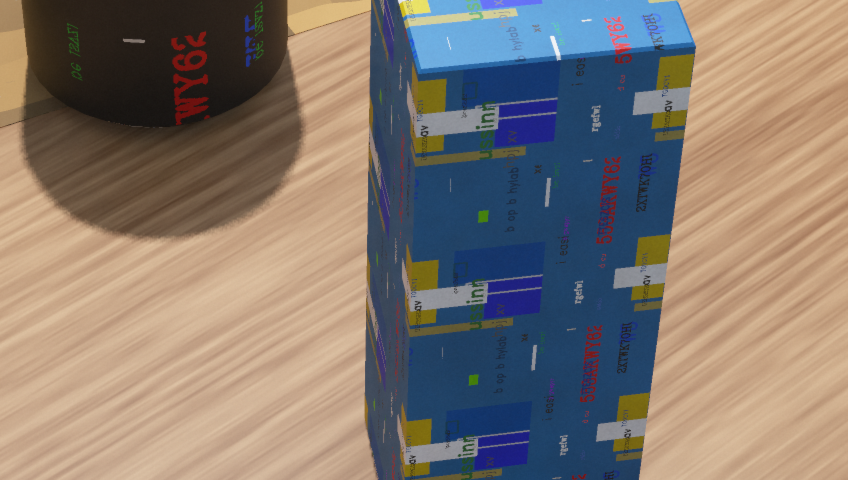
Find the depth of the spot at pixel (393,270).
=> 26.6 in.
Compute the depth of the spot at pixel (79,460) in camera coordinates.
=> 30.0 in.
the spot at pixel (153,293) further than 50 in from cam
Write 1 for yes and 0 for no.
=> 0
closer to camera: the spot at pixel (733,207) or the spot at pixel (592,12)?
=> The spot at pixel (592,12).
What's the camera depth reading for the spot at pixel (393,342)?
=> 27.2 in.
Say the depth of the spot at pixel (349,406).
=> 30.7 in.
